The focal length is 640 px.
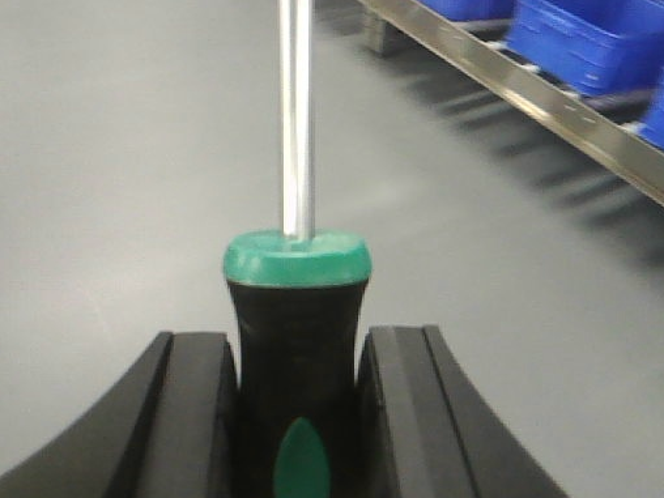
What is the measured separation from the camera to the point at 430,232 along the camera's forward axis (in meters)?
1.725

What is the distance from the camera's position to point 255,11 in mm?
2652

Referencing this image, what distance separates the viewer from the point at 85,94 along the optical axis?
209.0 centimetres

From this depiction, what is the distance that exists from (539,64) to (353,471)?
5.787ft

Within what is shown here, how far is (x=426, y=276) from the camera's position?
160.5 cm

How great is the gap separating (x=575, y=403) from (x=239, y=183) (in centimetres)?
100.7

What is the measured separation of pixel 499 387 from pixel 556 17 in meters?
0.932

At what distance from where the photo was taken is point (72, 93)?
2.091m

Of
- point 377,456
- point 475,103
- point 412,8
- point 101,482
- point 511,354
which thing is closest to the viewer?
point 101,482

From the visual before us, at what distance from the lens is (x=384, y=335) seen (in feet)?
0.373

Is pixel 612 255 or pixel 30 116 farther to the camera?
pixel 30 116

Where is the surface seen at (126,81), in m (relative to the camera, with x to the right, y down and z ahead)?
(-0.712, -0.579, 2.173)

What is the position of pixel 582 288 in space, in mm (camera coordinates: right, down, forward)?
(605, 93, 1616)

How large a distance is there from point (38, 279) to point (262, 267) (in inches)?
61.19

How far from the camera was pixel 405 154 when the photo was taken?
6.471 feet

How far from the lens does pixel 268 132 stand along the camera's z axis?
1984mm

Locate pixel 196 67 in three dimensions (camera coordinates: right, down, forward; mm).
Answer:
(-488, -657, 2277)

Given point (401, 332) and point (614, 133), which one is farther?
point (614, 133)

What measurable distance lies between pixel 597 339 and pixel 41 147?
62.39 inches

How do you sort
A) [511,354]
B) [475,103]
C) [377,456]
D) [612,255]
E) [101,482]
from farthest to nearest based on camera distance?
[475,103], [612,255], [511,354], [377,456], [101,482]

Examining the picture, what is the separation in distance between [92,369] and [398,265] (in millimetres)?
751

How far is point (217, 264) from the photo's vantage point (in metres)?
1.577

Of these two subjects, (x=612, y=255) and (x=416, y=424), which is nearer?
(x=416, y=424)
